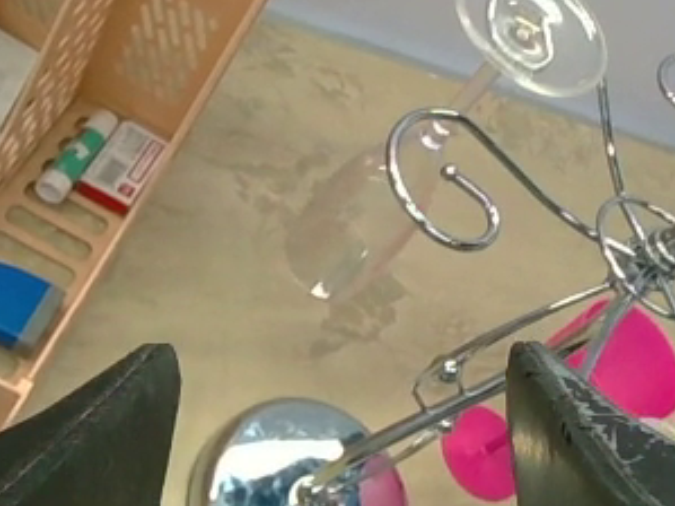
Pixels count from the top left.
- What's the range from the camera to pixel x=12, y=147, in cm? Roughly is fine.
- Approx. 53 centimetres.
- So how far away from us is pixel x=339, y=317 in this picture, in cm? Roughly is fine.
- Approx. 66 centimetres.
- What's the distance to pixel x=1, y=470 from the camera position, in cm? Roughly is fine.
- Approx. 9 centimetres.
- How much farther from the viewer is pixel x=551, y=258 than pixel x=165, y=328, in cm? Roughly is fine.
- Approx. 23 centimetres.
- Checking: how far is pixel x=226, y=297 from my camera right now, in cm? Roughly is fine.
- Approx. 63 centimetres.
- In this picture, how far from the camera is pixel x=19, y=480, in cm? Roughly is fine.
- Approx. 9 centimetres.
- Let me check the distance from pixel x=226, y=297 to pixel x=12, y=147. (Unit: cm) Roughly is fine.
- Approx. 18 centimetres.
